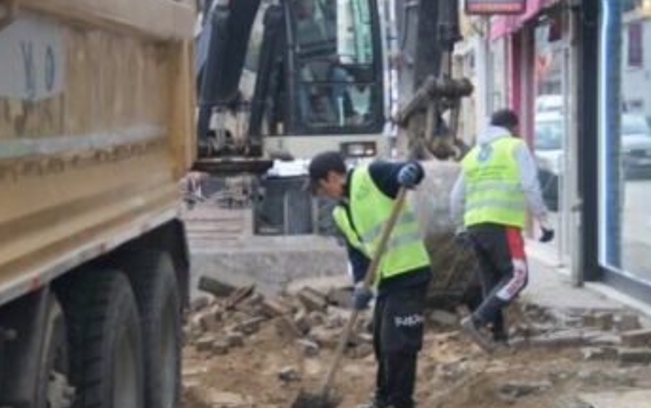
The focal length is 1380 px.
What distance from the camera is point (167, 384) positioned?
7350 millimetres

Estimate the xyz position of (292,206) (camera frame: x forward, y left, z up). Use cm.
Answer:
(1659, 40, -3)

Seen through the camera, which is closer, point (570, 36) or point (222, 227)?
point (570, 36)

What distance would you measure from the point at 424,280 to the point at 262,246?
5.38 metres

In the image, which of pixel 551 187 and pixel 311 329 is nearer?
pixel 311 329

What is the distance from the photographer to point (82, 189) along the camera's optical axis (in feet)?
18.1

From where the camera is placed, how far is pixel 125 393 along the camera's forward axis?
643 cm

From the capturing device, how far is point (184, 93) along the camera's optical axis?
25.4 ft

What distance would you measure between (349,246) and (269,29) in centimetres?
827

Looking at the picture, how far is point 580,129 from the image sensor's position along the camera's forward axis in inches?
524

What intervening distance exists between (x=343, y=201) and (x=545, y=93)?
358 inches

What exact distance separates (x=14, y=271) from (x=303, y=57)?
40.8 feet

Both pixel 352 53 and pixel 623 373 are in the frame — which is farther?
pixel 352 53

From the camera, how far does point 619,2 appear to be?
1230cm

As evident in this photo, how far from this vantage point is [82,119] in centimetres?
549

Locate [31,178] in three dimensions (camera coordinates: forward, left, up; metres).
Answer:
(4.70, 1.01, 0.09)

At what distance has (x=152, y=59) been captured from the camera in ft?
23.3

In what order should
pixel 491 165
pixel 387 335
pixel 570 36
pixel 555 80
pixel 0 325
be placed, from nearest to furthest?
pixel 0 325 < pixel 387 335 < pixel 491 165 < pixel 570 36 < pixel 555 80

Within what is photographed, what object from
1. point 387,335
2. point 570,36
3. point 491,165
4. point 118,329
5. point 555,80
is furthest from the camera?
point 555,80

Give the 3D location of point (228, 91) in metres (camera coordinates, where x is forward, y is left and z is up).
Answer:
(15.54, 1.10, 1.27)

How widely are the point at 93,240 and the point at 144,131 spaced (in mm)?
1452

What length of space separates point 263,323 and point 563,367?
308 centimetres

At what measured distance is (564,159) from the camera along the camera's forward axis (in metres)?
14.1
